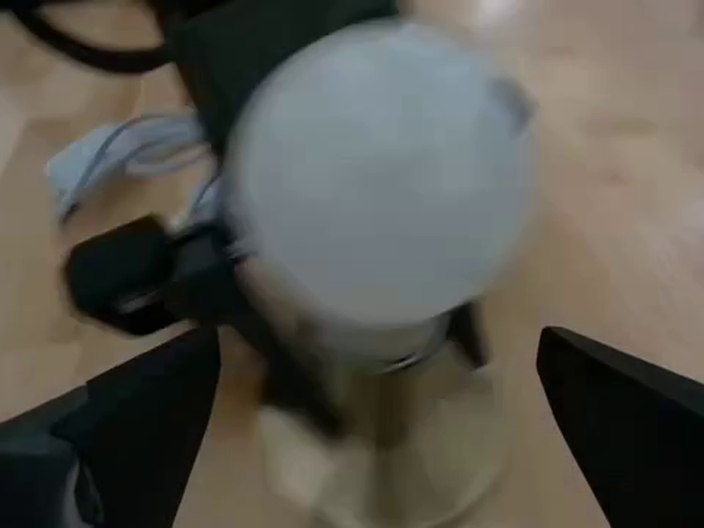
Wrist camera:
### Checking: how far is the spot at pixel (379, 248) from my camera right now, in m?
0.086

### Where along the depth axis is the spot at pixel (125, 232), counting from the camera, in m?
0.173

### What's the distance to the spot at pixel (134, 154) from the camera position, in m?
0.307

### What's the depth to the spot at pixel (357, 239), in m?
0.086

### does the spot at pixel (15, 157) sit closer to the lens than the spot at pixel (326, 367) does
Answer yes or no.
No.

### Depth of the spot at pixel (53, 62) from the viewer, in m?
0.415

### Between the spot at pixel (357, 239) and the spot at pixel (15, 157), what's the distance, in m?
0.349

